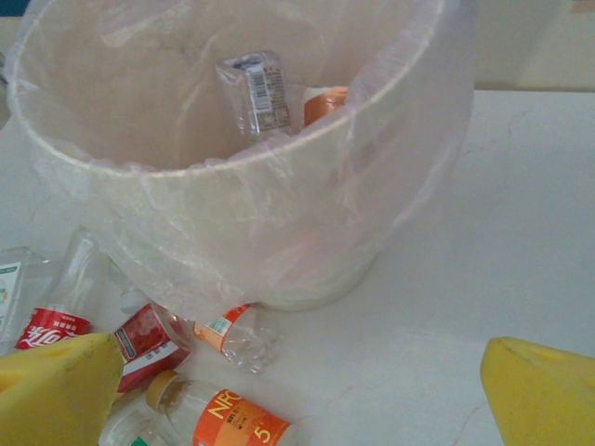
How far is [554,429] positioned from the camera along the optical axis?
7.0cm

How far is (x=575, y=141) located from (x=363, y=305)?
0.354 metres

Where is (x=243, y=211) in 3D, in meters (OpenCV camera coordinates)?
(-0.024, -0.005, 0.166)

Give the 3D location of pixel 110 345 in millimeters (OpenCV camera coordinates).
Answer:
(-47, 31, 91)

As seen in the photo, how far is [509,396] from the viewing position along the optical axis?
0.083 m

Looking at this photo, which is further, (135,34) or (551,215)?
(551,215)

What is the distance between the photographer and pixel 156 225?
0.568ft

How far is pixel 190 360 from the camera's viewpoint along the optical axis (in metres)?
0.413

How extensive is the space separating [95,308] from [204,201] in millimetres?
373

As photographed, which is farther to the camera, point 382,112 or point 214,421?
point 214,421

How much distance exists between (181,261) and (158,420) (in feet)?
0.896

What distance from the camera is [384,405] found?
0.362 meters

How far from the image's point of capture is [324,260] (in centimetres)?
20.1

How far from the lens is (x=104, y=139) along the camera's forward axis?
0.955 feet

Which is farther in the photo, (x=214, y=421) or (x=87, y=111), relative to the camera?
(x=214, y=421)

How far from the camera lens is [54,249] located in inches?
20.51

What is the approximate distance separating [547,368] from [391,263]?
0.364 metres
